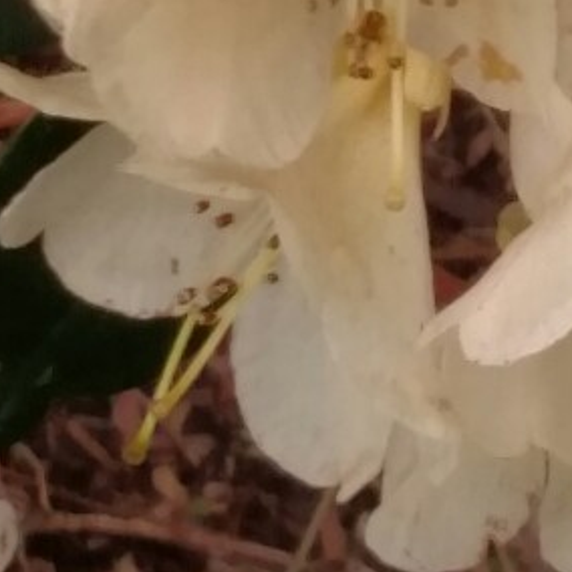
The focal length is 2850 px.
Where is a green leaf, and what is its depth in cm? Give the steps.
Location: (27, 315)
Edges: (15, 137), (39, 419)
Apparent span = √((39 − 15)² + (419 − 137)²) = 283 px
Actual span ≈ 4.1 cm
Depth = focal length × actual span ÷ apparent span = 2850 × 4.1 ÷ 283 = 41.3 cm
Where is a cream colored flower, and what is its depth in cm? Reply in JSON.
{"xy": [363, 5], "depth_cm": 31.1}
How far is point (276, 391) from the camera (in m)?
0.349
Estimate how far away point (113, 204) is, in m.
0.342
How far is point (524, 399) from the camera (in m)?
0.315
